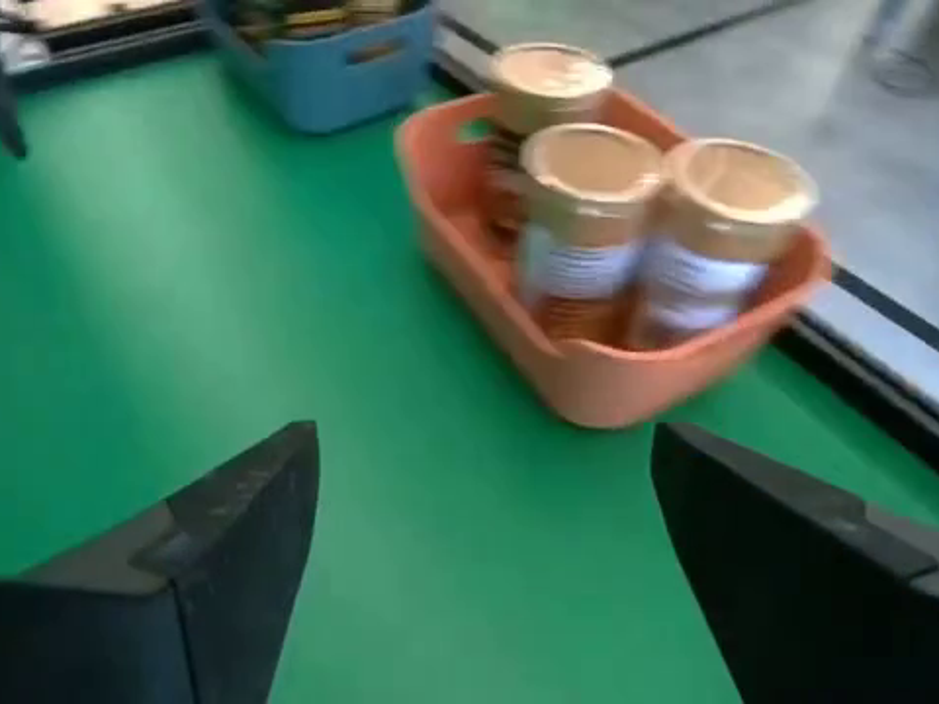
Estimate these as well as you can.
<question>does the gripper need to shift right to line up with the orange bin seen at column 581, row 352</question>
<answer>yes</answer>
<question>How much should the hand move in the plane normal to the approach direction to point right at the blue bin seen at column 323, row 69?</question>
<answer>8.2 cm to the left and 8.7 cm up</answer>
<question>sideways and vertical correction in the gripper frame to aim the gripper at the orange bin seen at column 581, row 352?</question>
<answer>5.6 cm to the right and 3.8 cm down</answer>
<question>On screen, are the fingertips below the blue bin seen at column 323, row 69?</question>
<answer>yes</answer>
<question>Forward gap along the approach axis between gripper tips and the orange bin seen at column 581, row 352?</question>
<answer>15.4 cm</answer>
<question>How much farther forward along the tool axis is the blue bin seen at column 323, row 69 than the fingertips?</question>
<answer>39.4 cm</answer>
